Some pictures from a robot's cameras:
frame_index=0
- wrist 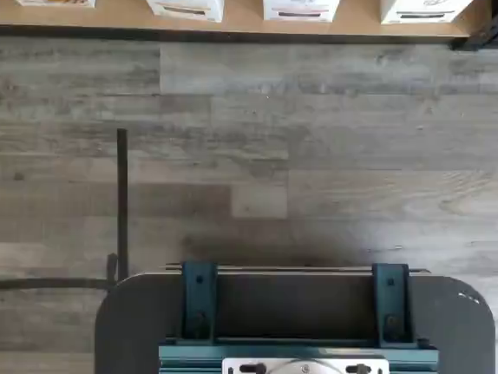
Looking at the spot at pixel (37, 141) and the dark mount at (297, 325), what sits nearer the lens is the dark mount at (297, 325).
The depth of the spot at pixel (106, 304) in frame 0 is 0.674 meters.
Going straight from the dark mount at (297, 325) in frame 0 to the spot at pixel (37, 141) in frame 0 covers 0.640 meters.
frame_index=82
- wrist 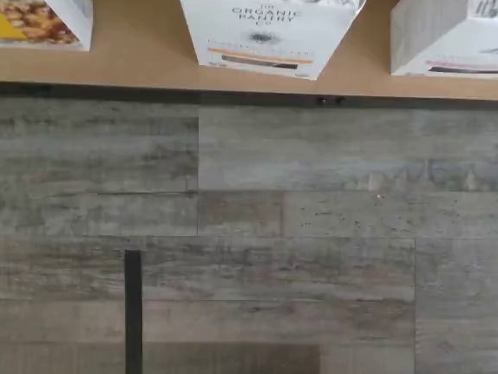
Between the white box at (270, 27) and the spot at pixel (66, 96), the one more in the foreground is the white box at (270, 27).
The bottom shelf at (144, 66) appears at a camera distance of 0.524 meters.
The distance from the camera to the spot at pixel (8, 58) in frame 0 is 1.019 meters.
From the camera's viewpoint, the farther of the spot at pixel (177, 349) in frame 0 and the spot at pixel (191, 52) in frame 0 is the spot at pixel (191, 52) in frame 0.
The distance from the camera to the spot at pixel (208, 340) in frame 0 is 0.617 meters.
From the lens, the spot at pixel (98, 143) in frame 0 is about 1.007 meters away.
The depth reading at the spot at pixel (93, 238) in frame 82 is 0.589 meters.
